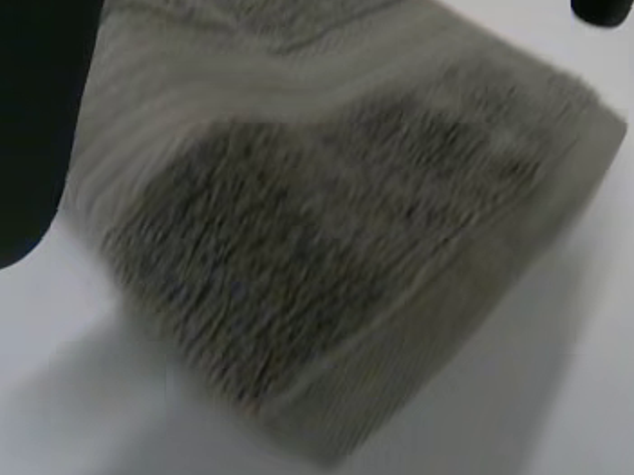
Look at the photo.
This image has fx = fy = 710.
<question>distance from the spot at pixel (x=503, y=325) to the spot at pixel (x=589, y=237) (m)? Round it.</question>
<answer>It comes to 0.07 m.</answer>
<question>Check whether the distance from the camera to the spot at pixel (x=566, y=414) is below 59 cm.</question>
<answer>yes</answer>
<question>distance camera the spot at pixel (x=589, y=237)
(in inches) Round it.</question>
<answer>Its depth is about 13 in.</answer>
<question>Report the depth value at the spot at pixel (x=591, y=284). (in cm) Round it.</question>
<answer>Close to 31 cm.</answer>
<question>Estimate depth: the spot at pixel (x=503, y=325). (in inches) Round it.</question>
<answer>11 in from the camera.</answer>
